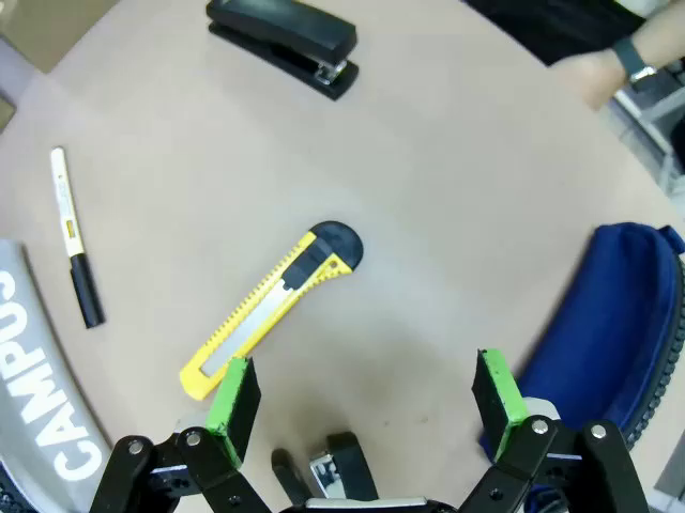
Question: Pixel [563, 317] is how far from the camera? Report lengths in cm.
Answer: 25.0 cm

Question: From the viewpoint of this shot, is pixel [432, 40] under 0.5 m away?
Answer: yes

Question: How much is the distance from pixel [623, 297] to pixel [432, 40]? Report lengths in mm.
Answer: 248 mm

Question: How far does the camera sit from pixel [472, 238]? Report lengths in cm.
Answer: 26.1 cm

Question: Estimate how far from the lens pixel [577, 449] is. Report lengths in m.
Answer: 0.084 m

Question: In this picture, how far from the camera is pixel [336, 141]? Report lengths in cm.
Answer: 25.7 cm

